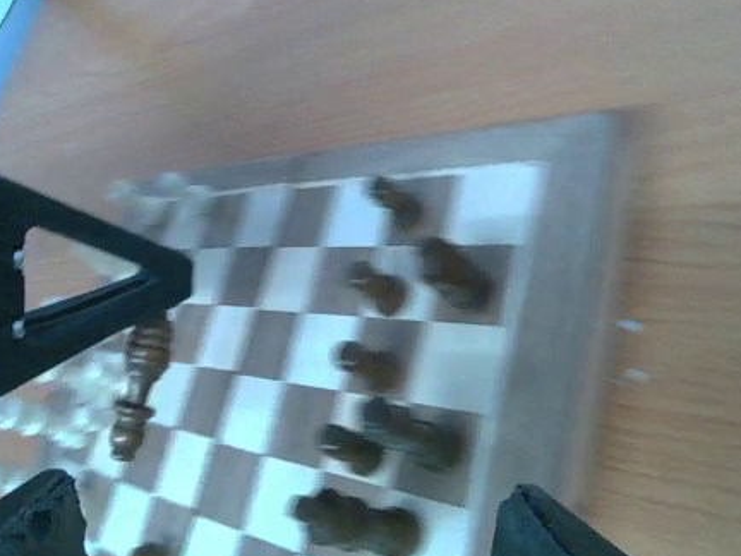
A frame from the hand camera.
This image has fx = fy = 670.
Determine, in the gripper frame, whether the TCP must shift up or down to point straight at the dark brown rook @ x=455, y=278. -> down
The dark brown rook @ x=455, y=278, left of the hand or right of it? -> right
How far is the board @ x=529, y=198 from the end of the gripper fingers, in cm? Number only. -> 18.0
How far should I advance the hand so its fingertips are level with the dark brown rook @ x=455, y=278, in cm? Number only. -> 12.5
